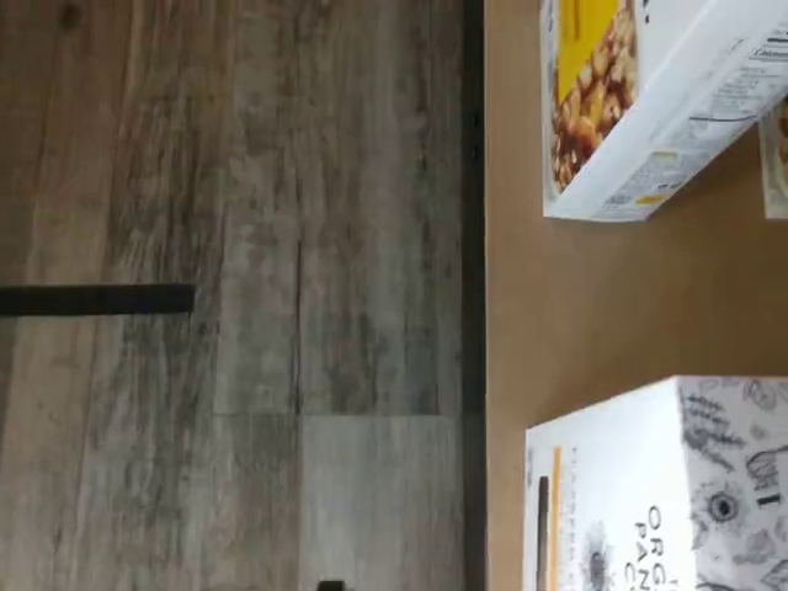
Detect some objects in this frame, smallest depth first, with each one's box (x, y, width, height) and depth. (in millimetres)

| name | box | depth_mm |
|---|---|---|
| white food box | [523, 377, 265, 214] | 204 |
| white food box | [541, 0, 247, 222] | 285 |

